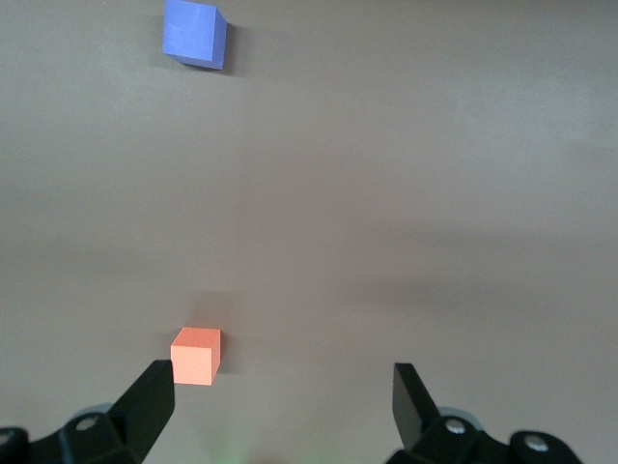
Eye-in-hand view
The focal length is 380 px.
If the arm jogs its gripper a bit to the left in the camera image, does that move it toward or away from the orange block at (196, 347)? Answer in JSON. Answer: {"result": "toward"}
If this picture were projected onto a translucent screen, which side would the orange block at (196, 347) be on for someone watching from behind it: left or right? Answer in JSON. Answer: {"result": "right"}
Hit the blue block at (194, 26) sideways toward the farthest side edge of the frame. Which way is that, left or right? Answer in JSON. Answer: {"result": "right"}
